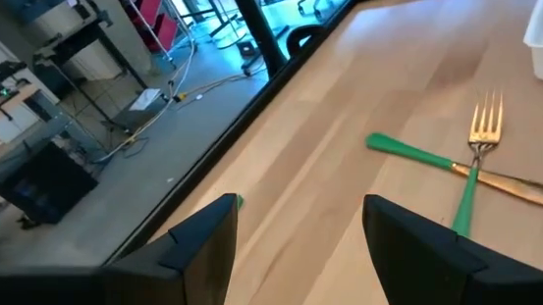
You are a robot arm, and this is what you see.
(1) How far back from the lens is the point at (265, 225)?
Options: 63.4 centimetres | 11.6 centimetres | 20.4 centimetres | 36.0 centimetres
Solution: 36.0 centimetres
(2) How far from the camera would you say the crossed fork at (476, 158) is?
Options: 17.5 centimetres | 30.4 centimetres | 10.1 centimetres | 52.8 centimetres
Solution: 30.4 centimetres
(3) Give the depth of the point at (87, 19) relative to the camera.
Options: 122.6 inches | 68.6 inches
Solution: 122.6 inches
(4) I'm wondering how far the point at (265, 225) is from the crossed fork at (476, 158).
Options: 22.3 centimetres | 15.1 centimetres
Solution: 22.3 centimetres
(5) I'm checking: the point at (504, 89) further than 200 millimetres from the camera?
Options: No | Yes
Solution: Yes
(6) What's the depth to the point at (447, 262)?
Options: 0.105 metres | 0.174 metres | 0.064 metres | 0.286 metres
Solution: 0.064 metres
